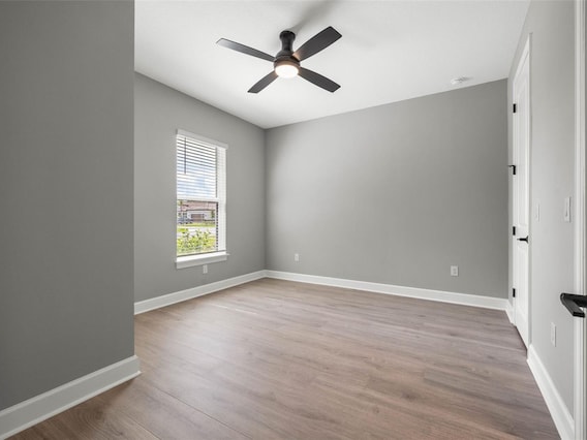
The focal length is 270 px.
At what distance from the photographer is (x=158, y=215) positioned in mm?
3514

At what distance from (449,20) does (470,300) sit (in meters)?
3.10

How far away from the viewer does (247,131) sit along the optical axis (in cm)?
485

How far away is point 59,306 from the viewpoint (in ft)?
5.30

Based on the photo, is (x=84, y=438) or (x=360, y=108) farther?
(x=360, y=108)

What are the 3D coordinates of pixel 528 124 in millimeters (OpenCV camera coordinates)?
(1862, -756, 2082)

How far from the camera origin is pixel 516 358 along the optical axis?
208 centimetres

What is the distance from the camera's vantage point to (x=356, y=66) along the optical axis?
9.87 feet

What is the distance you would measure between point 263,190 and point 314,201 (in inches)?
43.8

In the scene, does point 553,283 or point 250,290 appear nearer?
point 553,283

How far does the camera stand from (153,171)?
11.3 ft

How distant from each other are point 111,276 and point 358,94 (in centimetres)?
351

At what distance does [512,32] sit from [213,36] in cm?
273

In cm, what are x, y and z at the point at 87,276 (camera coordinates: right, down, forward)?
(-128, 35, 173)

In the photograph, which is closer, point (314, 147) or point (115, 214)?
point (115, 214)

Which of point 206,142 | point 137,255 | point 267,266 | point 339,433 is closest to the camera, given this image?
point 339,433

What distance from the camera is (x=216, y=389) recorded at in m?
1.78

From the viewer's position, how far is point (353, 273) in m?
4.28

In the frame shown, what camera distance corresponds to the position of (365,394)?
5.58 feet

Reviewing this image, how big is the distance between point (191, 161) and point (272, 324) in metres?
2.56

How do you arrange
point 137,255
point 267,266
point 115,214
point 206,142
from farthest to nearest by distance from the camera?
point 267,266 > point 206,142 > point 137,255 > point 115,214

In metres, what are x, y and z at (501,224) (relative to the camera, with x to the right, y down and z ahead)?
(2.54, 0.06, 3.22)

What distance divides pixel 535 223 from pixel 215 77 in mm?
3509
